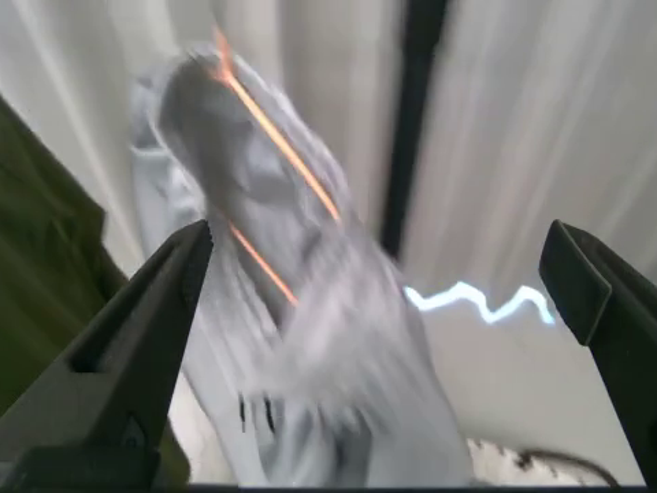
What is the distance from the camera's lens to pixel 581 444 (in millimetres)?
1131

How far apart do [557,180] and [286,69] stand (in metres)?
0.658

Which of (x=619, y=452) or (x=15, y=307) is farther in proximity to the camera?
(x=619, y=452)

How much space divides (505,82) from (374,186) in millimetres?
364

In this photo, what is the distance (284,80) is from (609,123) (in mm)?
680

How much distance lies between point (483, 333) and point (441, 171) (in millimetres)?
581

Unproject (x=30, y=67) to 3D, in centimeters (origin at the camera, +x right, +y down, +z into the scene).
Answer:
(-60.2, -36.2, 90.3)

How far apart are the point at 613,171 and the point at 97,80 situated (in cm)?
114.4

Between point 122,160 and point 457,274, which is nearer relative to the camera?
point 122,160

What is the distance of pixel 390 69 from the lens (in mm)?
859

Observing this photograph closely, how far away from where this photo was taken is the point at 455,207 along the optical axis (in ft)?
3.650

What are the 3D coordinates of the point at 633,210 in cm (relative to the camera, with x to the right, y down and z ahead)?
(77.2, -9.2, 107.9)

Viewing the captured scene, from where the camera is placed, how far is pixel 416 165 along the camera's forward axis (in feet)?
3.353

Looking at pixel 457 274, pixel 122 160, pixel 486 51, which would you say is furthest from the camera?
pixel 457 274

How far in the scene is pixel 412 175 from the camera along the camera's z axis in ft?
3.418

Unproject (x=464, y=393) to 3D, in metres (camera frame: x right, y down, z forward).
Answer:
(0.381, 0.412, 1.215)

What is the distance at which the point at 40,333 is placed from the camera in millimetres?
411

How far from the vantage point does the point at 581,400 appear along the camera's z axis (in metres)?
1.207

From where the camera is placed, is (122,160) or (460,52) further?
(122,160)

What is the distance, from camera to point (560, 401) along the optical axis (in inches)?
47.36

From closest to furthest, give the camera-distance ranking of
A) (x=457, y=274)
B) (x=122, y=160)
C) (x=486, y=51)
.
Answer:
(x=486, y=51) → (x=122, y=160) → (x=457, y=274)

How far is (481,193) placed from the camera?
107.4 centimetres

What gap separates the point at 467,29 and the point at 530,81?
17.4cm
